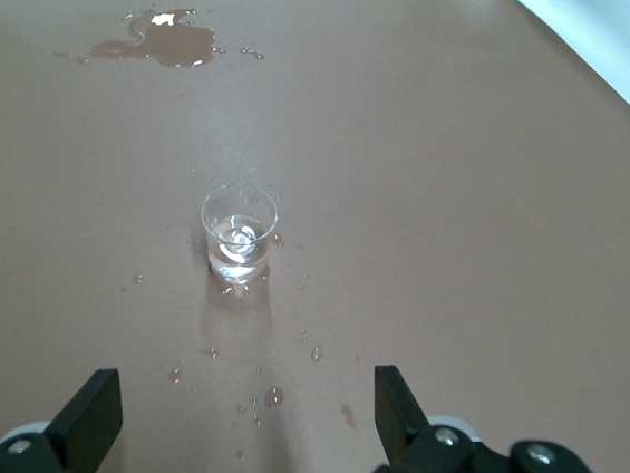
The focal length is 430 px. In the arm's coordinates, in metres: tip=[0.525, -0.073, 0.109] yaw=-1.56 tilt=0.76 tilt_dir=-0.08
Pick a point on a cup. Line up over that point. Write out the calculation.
Cup: at (239, 214)
Where the gripper would land: (243, 433)
Offset right in the picture ≈ -0.008 m
Offset up in the picture ≈ 0.165 m
Picture right, in the arm's axes = (cos(yaw), sin(yaw)) = (cos(-1.56), sin(-1.56)) = (0.011, -1.000)
Picture up, in the arm's axes = (-sin(yaw), cos(yaw)) = (1.000, 0.011)
Move = offset right × picture right + offset up × picture up = -0.008 × (0.011, -1.000) + 0.165 × (1.000, 0.011) = (0.165, 0.010) m
Goal = tip + move = (0.525, -0.073) + (0.165, 0.010) = (0.690, -0.063) m
Distance to move = √(0.165² + 0.010²) = 0.165 m
Lined up before the move (within 0.02 m)? 0.165 ≥ 0.02, so no
